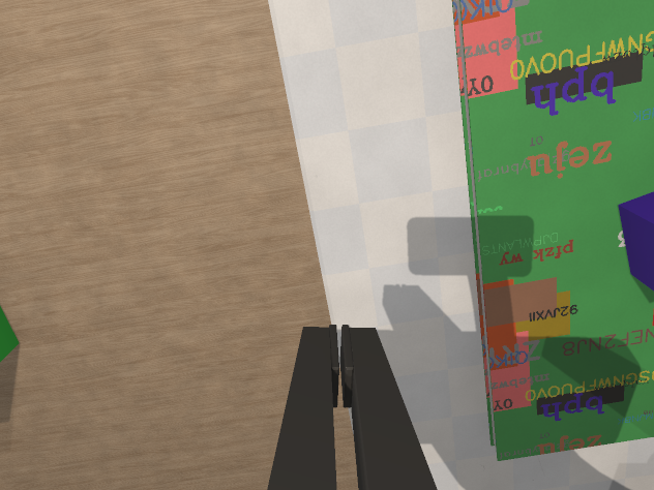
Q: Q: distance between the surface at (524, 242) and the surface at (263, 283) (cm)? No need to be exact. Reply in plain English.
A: It's about 99 cm.
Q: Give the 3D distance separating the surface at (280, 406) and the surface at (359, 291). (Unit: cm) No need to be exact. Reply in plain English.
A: Close to 118 cm.
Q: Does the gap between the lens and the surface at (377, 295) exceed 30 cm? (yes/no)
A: no
